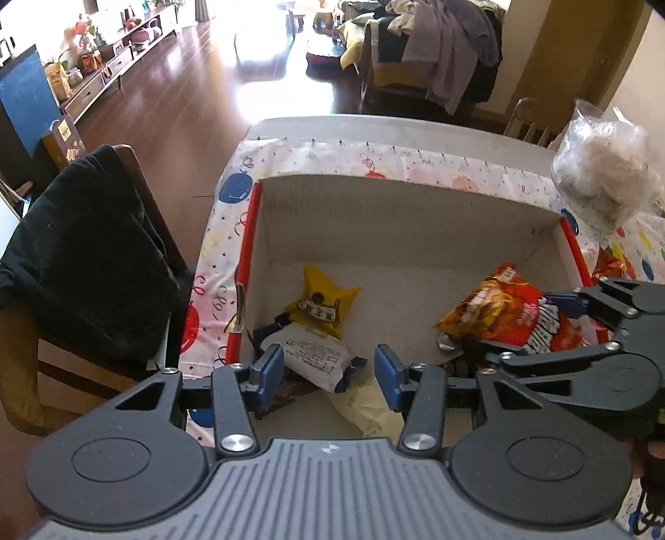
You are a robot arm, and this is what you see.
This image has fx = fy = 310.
**Question:** How far away does pixel [122, 54] sit from the point where this was shot (millimetres)?
**Answer:** 1694

**Question:** what depth is the cardboard box near [407, 219] at
Report lengths in millimetres.
**Answer:** 253

**Question:** Tell me the distance from the viewpoint to the black coat near [83, 258]. Report lengths in millimetres.
**Answer:** 334

**Question:** The yellow snack packet near [322, 303] is it farther from camera than the white packet near [315, 357]?
**Answer:** yes

